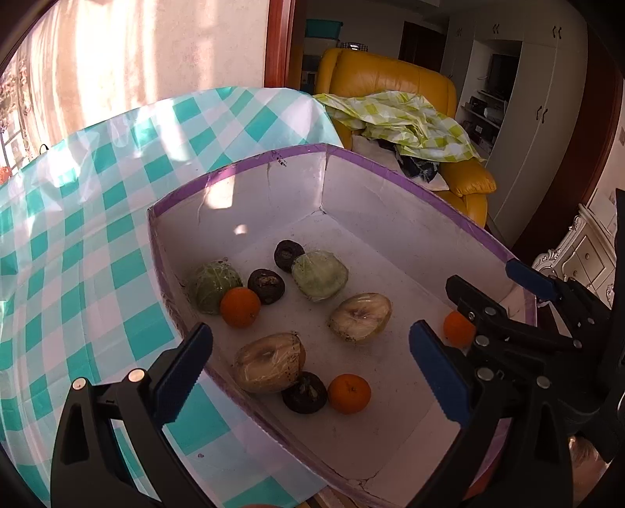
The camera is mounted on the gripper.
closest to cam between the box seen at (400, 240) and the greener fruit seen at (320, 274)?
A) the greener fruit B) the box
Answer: A
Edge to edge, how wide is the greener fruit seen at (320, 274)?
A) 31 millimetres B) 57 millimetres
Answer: B
